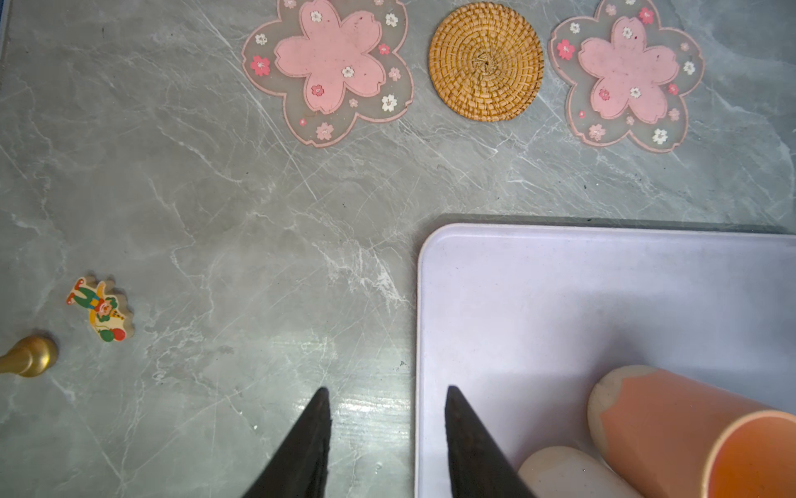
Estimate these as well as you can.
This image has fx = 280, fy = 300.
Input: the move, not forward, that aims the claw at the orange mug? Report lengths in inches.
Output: 6.9 inches right, 3.1 inches down
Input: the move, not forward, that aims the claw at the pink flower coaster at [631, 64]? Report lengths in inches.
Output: 9.2 inches right, 4.4 inches up
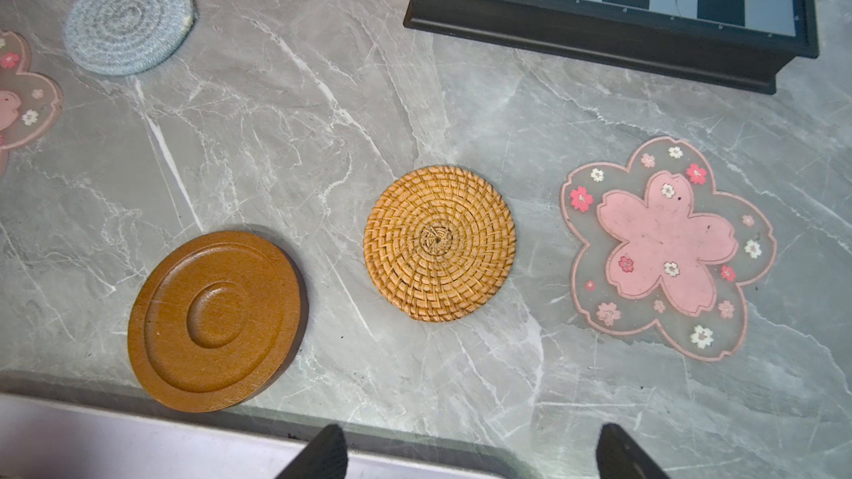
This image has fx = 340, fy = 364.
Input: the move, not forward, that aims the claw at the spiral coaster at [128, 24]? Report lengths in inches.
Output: 11.6 inches left, 4.7 inches up
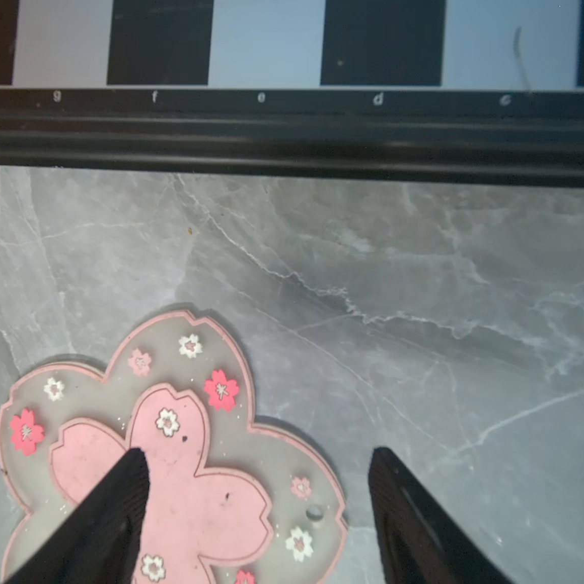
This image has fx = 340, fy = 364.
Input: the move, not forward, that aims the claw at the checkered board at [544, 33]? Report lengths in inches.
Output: 3.2 inches right, 4.0 inches up
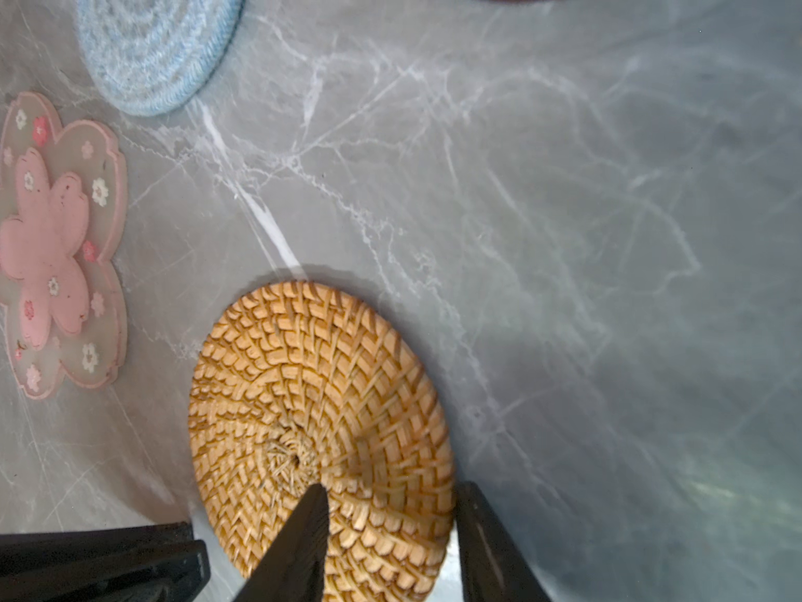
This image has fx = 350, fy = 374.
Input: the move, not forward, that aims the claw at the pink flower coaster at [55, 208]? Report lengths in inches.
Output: 6.9 inches left, 1.9 inches up
